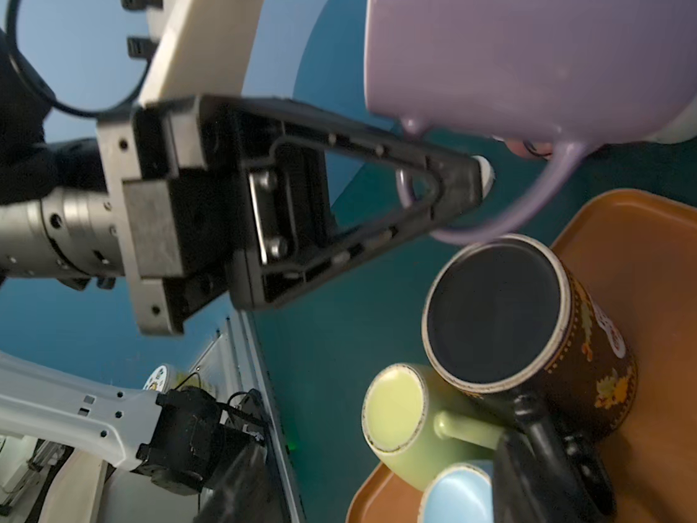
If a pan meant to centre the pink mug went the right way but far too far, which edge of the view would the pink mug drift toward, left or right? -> left
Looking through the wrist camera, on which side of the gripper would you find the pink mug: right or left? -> right
